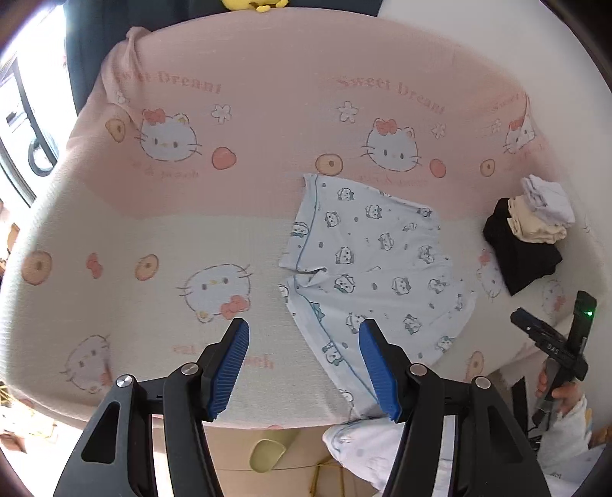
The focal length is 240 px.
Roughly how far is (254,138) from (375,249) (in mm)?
380

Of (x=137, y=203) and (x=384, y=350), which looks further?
(x=137, y=203)

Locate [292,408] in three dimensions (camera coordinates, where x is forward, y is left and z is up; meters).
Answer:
(0.301, 0.018, -0.227)

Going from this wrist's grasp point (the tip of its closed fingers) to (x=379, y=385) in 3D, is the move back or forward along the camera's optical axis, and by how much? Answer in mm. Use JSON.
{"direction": "back", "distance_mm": 50}

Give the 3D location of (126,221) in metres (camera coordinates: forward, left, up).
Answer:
(0.438, 0.420, 0.084)

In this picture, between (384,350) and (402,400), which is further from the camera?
(384,350)

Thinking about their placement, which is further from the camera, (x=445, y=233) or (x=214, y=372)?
(x=445, y=233)

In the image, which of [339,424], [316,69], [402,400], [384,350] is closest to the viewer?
[402,400]

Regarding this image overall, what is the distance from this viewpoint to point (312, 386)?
1.045ft

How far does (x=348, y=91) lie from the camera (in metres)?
0.453

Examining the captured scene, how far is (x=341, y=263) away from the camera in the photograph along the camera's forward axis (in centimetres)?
42.3

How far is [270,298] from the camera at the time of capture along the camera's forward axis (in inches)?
15.26

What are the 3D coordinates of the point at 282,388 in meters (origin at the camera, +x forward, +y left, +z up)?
(0.316, 0.032, -0.198)

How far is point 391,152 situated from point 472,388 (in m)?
0.617

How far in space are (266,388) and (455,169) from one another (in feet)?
2.484

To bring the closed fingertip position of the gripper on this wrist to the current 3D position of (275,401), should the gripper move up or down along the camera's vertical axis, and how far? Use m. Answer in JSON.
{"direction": "down", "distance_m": 0.182}

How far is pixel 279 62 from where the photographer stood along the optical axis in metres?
0.386

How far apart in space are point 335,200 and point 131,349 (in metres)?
0.516

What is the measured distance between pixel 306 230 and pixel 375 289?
0.567 ft

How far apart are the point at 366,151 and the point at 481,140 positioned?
0.423m

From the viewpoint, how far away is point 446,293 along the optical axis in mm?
404

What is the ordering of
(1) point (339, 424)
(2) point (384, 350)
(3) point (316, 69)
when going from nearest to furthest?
(2) point (384, 350)
(1) point (339, 424)
(3) point (316, 69)

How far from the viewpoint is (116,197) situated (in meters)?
0.411

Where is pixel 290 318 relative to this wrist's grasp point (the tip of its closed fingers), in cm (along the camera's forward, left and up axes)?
(24.0, 2.1, -6.4)

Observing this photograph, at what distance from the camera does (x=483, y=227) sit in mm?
508

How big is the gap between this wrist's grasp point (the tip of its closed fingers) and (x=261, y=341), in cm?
25.1

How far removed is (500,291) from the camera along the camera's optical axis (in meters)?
0.415
